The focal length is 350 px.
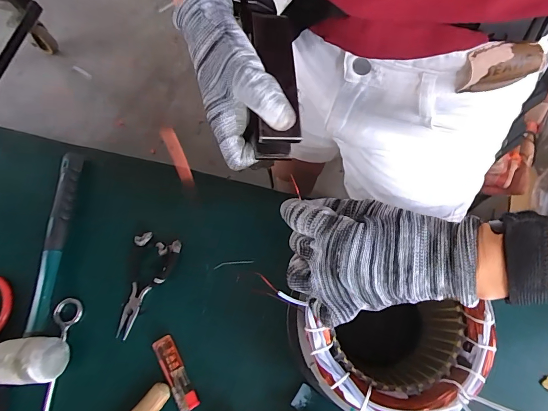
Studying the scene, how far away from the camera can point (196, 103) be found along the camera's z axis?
1420 millimetres

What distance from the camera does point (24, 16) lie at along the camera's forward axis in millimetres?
1451

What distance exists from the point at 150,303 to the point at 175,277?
41 millimetres

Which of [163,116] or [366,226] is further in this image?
[163,116]

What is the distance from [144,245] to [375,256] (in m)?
0.338

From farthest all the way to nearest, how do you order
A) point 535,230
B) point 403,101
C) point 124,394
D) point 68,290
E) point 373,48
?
point 68,290 → point 124,394 → point 403,101 → point 373,48 → point 535,230

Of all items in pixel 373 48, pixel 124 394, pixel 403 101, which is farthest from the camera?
pixel 124 394

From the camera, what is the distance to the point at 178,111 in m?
1.398

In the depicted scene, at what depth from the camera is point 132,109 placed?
1.388 metres

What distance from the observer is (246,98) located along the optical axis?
0.259 m

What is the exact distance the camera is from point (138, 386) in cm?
41.1

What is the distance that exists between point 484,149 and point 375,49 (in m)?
0.204

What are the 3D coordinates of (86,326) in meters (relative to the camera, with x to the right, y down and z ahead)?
(-0.224, 0.146, 0.446)

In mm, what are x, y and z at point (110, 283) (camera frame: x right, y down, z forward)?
(-206, 99, 467)

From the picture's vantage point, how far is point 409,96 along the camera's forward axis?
310mm

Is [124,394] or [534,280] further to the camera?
[124,394]

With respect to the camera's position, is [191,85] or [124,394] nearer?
[124,394]

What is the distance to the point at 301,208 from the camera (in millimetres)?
241

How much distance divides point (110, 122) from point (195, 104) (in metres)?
0.315

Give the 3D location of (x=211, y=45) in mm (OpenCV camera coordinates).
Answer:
(-45, -119, 266)

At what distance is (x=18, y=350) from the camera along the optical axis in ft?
1.314

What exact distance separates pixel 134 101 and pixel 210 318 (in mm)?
1186

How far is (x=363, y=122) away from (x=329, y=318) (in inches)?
9.15
